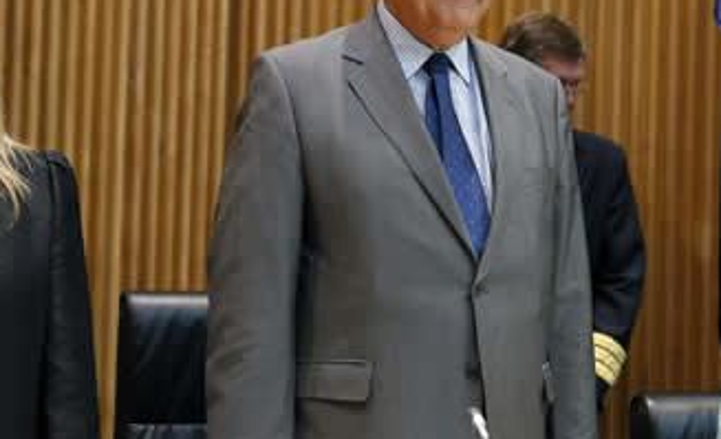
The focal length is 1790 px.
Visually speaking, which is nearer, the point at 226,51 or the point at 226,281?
the point at 226,281

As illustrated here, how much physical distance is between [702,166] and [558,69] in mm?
721

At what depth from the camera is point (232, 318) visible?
8.76ft

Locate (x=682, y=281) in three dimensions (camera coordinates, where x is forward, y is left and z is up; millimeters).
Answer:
(4610, -835, -160)

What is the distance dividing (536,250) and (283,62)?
50 centimetres

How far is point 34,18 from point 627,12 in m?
1.51

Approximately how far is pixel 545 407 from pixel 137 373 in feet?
2.83

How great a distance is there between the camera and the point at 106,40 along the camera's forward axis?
173 inches

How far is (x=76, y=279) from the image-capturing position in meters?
2.66

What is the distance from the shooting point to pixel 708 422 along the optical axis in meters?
3.43

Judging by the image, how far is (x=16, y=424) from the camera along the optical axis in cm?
254

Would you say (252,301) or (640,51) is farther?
(640,51)

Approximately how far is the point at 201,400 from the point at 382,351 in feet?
2.50

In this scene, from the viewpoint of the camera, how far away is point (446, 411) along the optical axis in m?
2.71

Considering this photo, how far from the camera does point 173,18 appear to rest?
4.43 m

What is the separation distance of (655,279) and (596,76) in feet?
1.80

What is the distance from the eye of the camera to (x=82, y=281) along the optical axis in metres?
2.68

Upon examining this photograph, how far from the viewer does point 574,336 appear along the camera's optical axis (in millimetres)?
2874

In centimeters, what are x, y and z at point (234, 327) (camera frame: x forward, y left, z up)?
(267, 19, -16)

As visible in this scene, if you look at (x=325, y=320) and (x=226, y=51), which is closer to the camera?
(x=325, y=320)

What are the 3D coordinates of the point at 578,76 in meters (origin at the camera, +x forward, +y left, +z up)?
(4.13, -0.51, 0.33)
